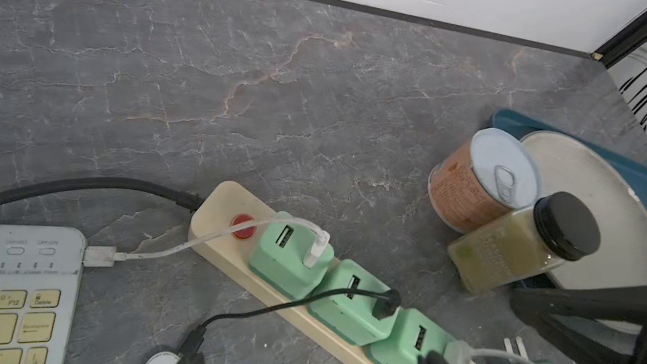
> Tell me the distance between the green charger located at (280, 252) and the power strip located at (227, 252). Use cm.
5.5 cm.
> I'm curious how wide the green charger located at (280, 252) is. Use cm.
3.9 cm.
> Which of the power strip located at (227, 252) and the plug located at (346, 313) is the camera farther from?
The power strip.
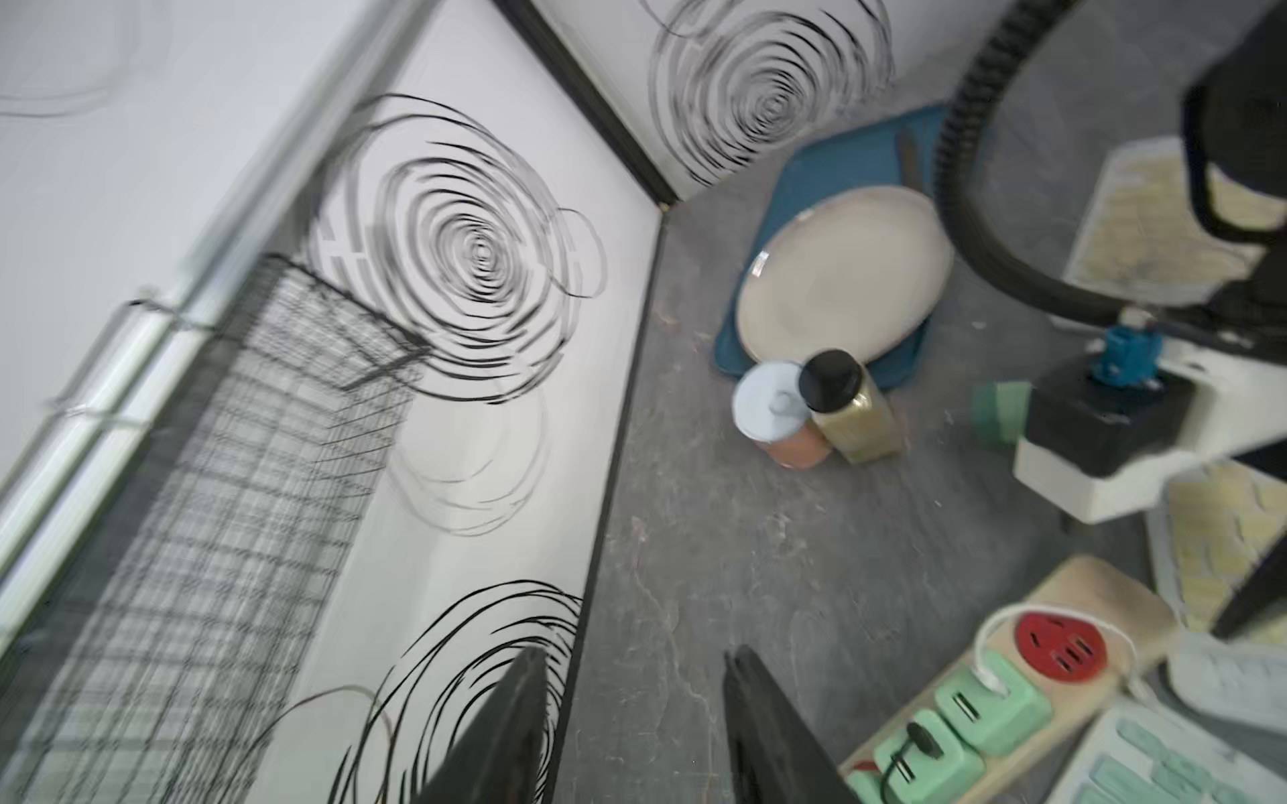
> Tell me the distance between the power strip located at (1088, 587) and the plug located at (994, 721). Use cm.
10.0 cm.
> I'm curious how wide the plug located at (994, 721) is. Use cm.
4.1 cm.
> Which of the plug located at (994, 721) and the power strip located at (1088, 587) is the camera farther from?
The power strip.
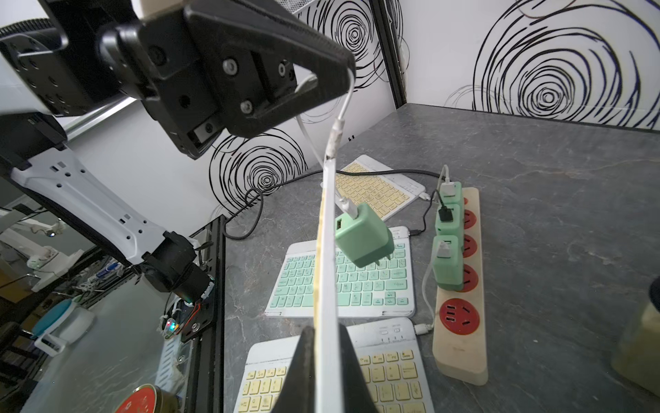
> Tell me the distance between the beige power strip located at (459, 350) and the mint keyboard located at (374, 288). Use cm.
12.9 cm.
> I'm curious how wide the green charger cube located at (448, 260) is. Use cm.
3.1 cm.
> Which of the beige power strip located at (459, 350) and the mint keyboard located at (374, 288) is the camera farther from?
The mint keyboard.
